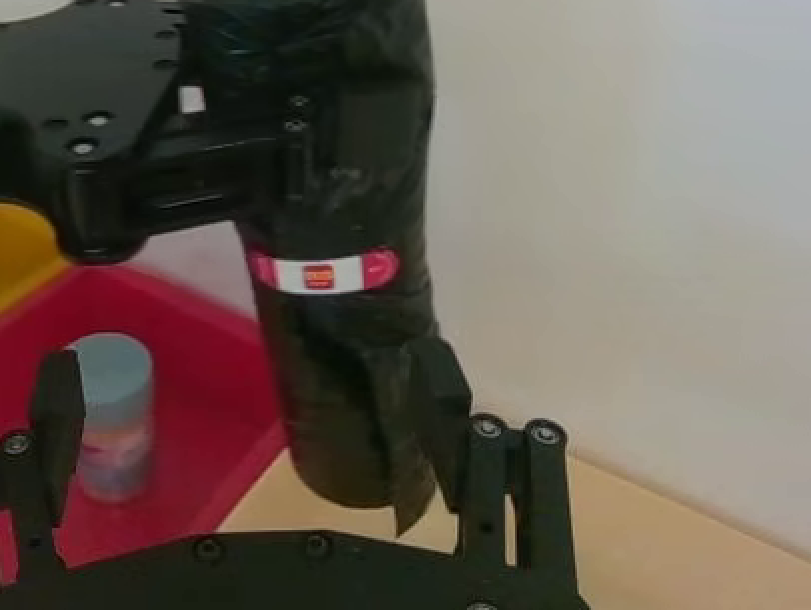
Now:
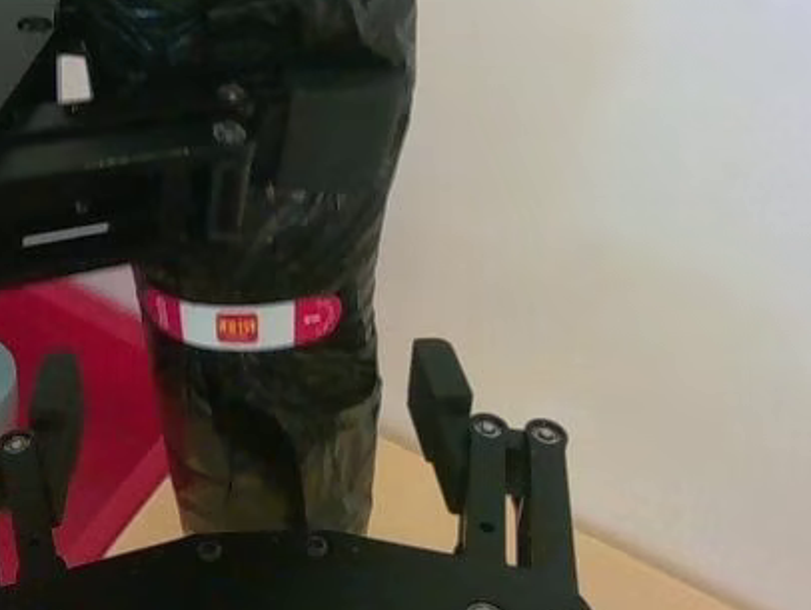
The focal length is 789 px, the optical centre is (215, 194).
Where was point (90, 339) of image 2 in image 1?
[213, 338]
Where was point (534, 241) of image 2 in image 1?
[594, 225]
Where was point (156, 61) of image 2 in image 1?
[241, 84]
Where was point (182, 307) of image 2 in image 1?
[277, 263]
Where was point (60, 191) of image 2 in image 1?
[184, 167]
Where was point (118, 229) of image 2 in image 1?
[226, 195]
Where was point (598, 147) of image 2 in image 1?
[640, 137]
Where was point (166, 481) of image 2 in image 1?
[282, 450]
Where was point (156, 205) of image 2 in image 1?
[245, 176]
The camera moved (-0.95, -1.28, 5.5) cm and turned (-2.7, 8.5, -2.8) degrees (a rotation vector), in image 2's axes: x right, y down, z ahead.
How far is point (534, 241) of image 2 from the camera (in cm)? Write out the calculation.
Match in image 1: (594, 225)
Lens distortion: small
With the camera's turn undone = (594, 225) rotated by (2.7, -8.5, 2.8) degrees = (457, 202)
Parallax in x = 457 - 534 = -77 px
Pixels from centre = 457 - 215 = 242 px
Depth = (focal length * move right - pixels from centre * move ahead) / parallax = (789 * (-0.95) - 242 * 5.5) / (-77) = (-749.55 - 1331) / (-77) = -2080.55 / (-77) = 27.0 cm
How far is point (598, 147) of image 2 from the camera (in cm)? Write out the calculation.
Match in image 1: (640, 137)
Lens distortion: small
With the camera's turn undone = (640, 137) rotated by (2.7, -8.5, 2.8) degrees = (503, 121)
Parallax in x = 503 - 598 = -95 px
Pixels from centre = 503 - 215 = 288 px
Depth = (focal length * move right - pixels from centre * move ahead) / parallax = (789 * (-0.95) - 288 * 5.5) / (-95) = (-749.55 - 1584) / (-95) = -2333.55 / (-95) = 24.6 cm
